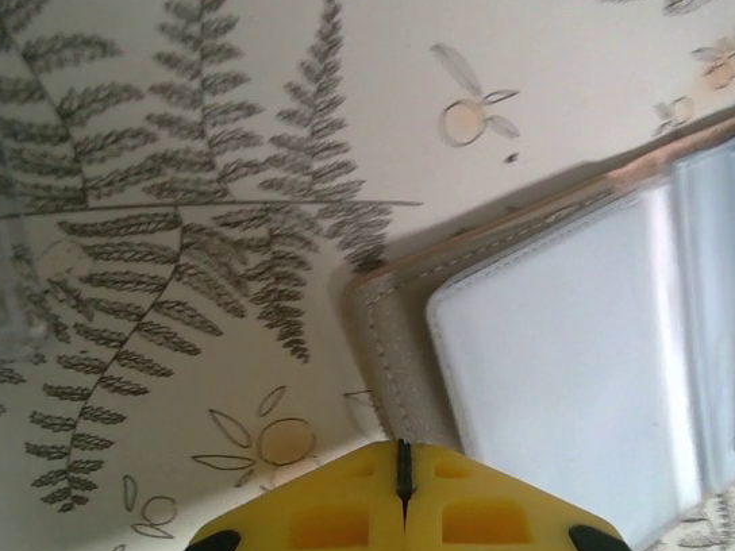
### Need depth of the spot at (137, 16) from the camera. I need it in centimetres.
It's 7.4 centimeters away.

### Need depth of the spot at (727, 501) from the camera. I need it in centimetres.
It's 15.2 centimeters away.

### Need depth of the spot at (449, 238) from the camera. I need it in centimetres.
It's 9.8 centimeters away.

### Need depth of the spot at (435, 6) from the camera. I need it in centimetres.
It's 8.6 centimeters away.

